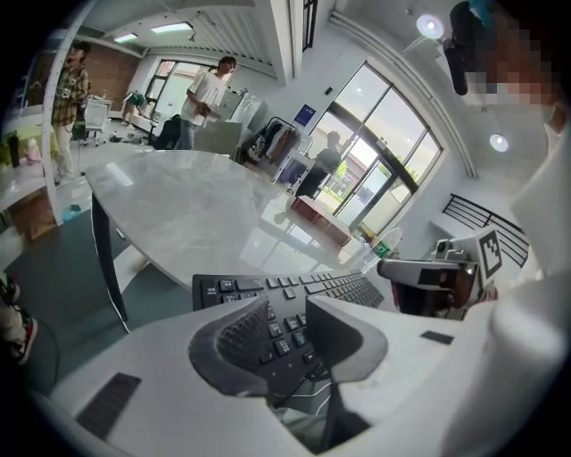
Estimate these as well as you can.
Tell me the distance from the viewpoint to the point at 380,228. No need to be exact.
3.8 metres
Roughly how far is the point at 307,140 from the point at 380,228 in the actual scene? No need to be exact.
3.3 metres
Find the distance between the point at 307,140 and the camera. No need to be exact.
2.5 metres
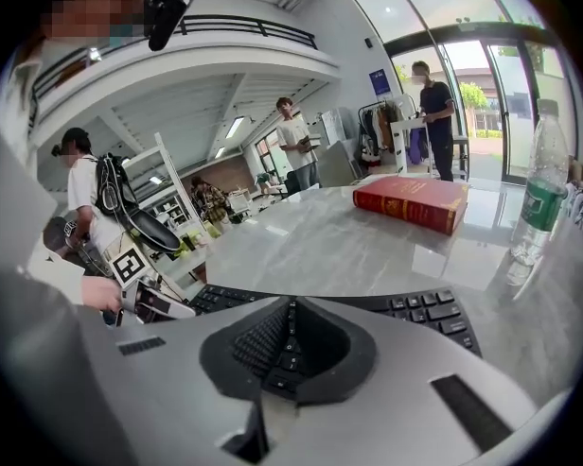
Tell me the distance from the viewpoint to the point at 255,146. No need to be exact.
4.9 metres
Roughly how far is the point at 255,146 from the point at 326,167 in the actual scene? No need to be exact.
3.5 metres
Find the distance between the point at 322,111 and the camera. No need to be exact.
2.7 metres
